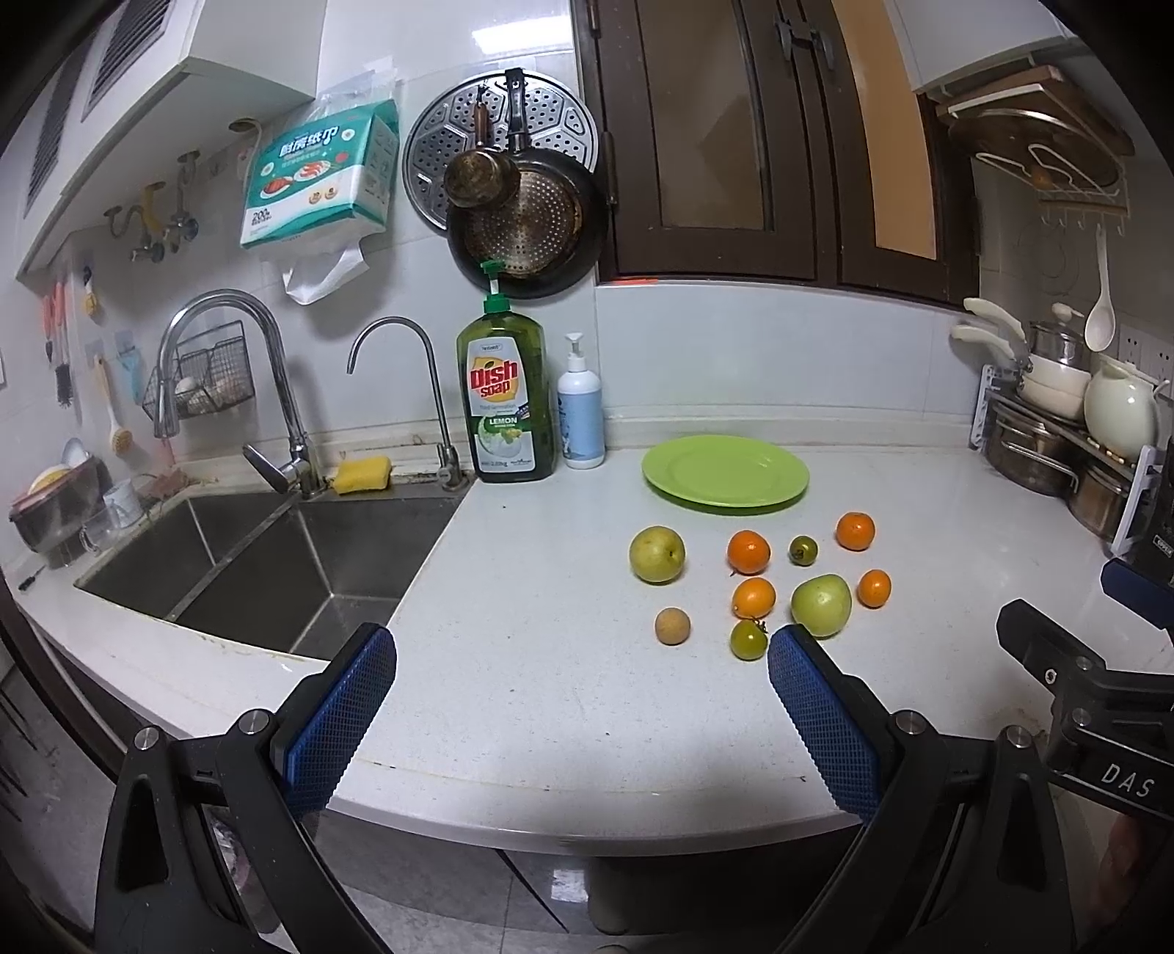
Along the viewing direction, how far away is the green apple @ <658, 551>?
0.372 m.
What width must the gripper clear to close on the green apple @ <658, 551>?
0.049 m.
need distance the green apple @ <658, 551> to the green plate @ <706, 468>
0.257 m.
